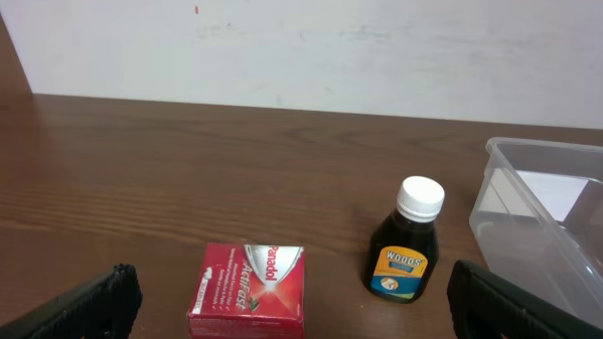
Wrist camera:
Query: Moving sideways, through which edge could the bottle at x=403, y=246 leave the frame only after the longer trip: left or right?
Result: Left.
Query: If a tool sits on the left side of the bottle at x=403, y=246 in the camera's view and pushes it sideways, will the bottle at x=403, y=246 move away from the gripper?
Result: Yes.
